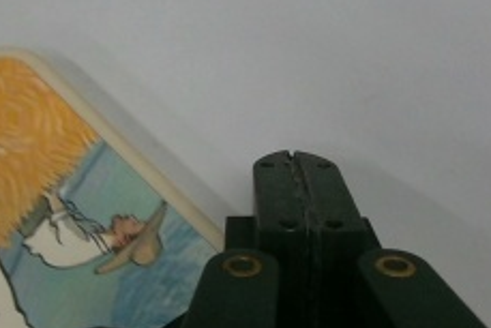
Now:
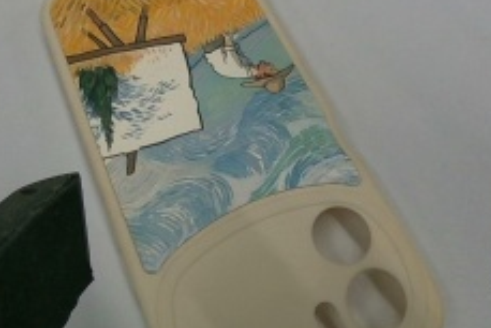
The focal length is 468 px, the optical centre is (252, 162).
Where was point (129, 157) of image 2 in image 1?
out of view
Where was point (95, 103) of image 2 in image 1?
moved
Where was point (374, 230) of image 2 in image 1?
out of view
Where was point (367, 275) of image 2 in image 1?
out of view
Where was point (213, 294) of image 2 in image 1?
out of view
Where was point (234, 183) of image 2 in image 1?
out of view
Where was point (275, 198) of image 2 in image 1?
out of view
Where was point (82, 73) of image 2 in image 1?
moved
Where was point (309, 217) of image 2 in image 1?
out of view
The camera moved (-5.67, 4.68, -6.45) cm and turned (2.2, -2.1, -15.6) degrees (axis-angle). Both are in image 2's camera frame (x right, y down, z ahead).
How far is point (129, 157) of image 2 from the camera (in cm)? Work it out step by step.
In image 1: out of view, so can't triangulate
Estimated depth ≈ 14.7 cm
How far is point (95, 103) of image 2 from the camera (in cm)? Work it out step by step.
In image 1: it moved, so can't triangulate
Estimated depth ≈ 15.4 cm
